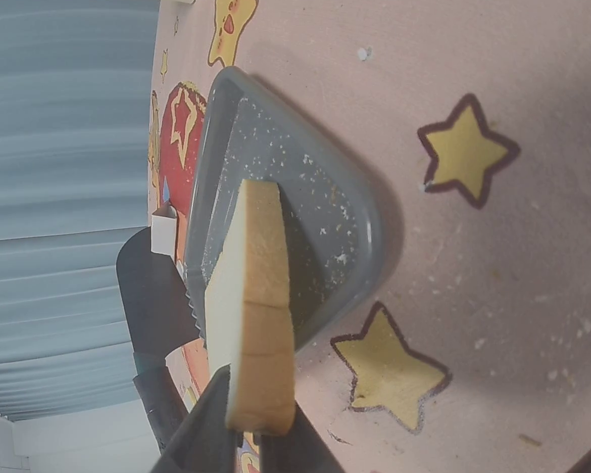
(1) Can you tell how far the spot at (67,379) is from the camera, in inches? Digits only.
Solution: 64.2
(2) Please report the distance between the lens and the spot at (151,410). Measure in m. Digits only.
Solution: 0.151
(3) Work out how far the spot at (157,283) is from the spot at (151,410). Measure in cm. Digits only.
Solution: 12.4
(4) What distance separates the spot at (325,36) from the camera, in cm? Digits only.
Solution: 7.0
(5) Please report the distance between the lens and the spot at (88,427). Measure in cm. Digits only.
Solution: 220.3
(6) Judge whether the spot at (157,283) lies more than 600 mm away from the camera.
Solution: no
